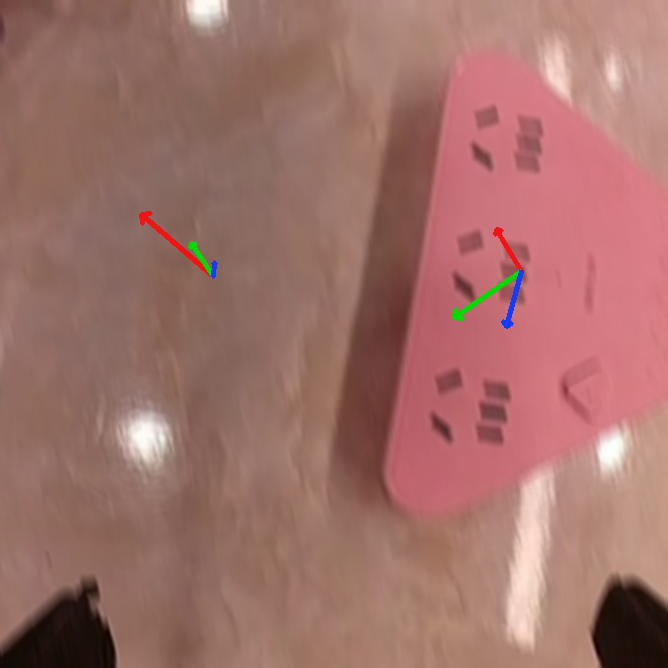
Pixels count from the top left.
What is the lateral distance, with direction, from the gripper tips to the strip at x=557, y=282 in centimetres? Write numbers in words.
right by six centimetres
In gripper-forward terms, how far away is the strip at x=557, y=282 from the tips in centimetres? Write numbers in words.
twelve centimetres
